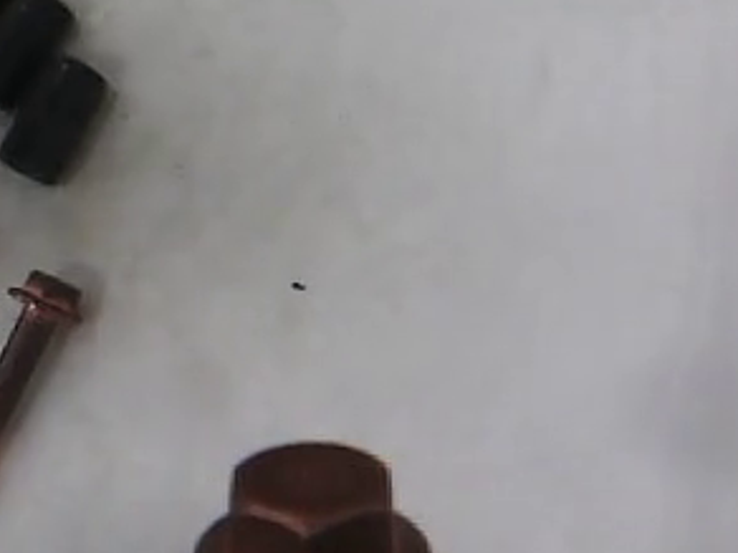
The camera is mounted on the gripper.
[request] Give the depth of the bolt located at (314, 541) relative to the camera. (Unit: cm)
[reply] ~9.7 cm
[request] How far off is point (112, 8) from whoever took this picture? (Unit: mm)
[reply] ~341 mm
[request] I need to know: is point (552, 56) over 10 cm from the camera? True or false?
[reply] true
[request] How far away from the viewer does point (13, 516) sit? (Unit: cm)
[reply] ~31.8 cm
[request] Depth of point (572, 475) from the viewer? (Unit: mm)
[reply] ~294 mm
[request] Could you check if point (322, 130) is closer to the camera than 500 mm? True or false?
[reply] true
